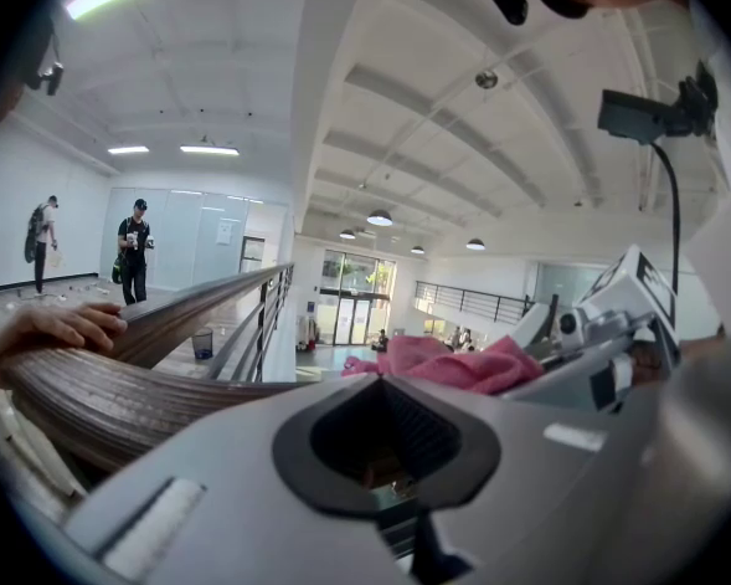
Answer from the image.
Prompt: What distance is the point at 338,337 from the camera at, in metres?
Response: I'd say 8.115 metres.

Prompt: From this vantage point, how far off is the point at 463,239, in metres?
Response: Roughly 6.295 metres.

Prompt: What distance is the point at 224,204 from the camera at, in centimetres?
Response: Around 338.6 centimetres.

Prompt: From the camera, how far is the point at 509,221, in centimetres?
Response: About 466.5 centimetres.

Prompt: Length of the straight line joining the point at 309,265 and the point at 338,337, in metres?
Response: They're about 3.346 metres apart.

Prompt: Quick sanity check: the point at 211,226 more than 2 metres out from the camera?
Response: yep

